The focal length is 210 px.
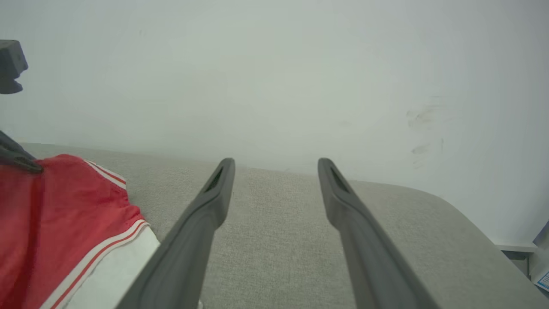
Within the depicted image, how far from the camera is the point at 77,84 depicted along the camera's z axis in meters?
0.59

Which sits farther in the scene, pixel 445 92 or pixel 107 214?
pixel 445 92

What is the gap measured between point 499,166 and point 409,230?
0.52 m

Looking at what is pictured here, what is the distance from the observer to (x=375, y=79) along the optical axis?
50.7 cm

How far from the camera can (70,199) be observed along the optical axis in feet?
0.79

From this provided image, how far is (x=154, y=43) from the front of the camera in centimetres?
52.1

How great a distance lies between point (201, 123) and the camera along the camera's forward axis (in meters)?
0.59

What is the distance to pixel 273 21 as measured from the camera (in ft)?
1.57

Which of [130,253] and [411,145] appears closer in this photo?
[130,253]

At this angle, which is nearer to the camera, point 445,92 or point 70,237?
point 70,237

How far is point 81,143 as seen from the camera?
2.177 feet

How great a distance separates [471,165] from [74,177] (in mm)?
873

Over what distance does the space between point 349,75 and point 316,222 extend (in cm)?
37.8

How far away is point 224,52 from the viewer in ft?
1.68

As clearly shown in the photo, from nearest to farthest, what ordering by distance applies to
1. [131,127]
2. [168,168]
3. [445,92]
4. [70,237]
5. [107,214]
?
[70,237], [107,214], [168,168], [445,92], [131,127]

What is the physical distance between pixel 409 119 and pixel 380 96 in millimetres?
103

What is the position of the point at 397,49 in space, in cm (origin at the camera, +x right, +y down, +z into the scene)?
(28.8, -23.8, 47.7)

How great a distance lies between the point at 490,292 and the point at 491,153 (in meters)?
0.51

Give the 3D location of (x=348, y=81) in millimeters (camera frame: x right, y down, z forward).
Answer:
(184, -176, 514)

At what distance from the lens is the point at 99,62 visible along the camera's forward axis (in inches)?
21.86

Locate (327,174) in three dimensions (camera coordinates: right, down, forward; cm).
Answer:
(2.4, 1.0, 9.3)

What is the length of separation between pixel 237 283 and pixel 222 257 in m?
0.04

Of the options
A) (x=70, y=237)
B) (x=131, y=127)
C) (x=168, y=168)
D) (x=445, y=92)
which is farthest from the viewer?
(x=131, y=127)
